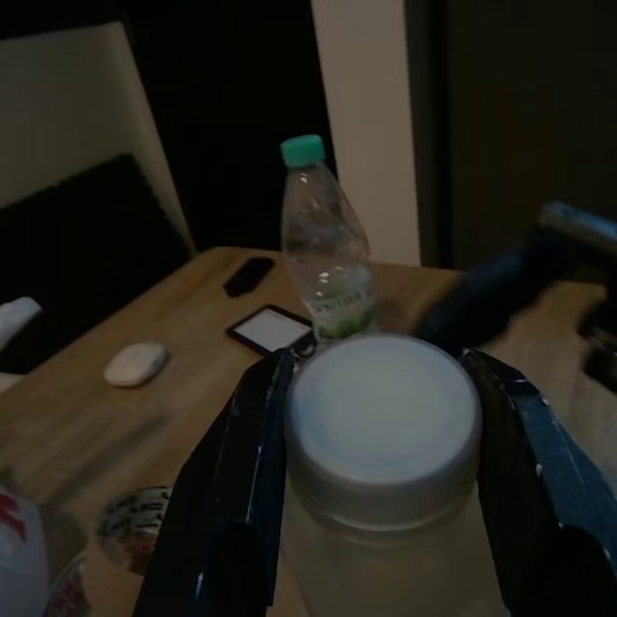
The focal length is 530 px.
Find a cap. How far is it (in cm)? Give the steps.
Position in the image: (301, 151)
Endpoints: (284, 155), (323, 145)
Span in the image = √((323 − 284)² + (155 − 145)²) = 40 px
True span ≈ 3.0 cm
Depth = focal length × true span / span in the image = 530 × 3.0 / 40 = 39.8 cm
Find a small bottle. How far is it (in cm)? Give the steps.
Position in the image: (324, 237)
Endpoints: (283, 249), (360, 225)
Span in the image = √((360 − 283)² + (249 − 225)²) = 81 px
True span ≈ 6.4 cm
Depth = focal length × true span / span in the image = 530 × 6.4 / 81 = 41.9 cm
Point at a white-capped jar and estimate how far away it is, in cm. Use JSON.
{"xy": [384, 534], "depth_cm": 8.6}
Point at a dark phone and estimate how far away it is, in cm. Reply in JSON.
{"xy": [256, 269], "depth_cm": 68.5}
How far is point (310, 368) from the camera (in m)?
0.099
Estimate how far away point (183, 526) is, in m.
0.065
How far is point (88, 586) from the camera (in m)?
0.292
